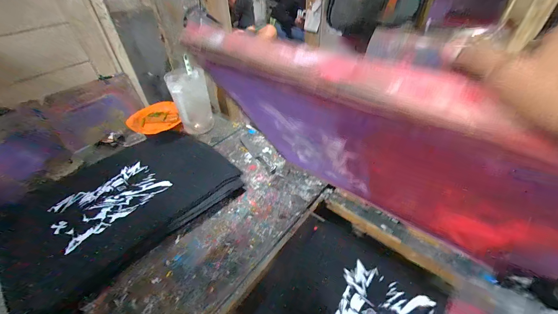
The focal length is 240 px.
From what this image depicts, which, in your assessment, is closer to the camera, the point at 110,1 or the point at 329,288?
the point at 329,288

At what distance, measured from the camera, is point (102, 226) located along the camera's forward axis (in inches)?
22.83

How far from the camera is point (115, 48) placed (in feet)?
5.617

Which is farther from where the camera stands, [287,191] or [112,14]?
[112,14]

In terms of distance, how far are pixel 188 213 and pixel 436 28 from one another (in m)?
0.701

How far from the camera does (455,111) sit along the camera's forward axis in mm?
176

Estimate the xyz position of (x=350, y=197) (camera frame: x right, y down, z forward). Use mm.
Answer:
(202, 115, 666)

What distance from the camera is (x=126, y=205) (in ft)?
2.037

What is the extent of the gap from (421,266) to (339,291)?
19.4 cm

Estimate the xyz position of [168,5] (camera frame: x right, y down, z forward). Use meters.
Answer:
(-0.466, -0.635, 0.999)

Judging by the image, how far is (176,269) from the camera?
546 mm

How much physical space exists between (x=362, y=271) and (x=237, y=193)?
0.380 metres

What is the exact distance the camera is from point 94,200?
0.653 metres

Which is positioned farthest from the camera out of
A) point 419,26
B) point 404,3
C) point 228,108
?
point 228,108

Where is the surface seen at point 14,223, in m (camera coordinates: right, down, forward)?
(-0.580, 0.146, 0.523)

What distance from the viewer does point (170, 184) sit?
682 mm

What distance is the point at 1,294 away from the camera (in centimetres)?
42.8

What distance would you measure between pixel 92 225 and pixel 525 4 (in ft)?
3.255

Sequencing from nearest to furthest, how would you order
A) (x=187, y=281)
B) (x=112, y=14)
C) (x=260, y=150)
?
(x=187, y=281)
(x=260, y=150)
(x=112, y=14)

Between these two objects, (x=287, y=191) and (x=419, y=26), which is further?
(x=287, y=191)

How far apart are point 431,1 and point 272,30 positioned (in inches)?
73.97

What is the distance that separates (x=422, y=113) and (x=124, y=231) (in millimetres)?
684

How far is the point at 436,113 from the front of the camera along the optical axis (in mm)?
182
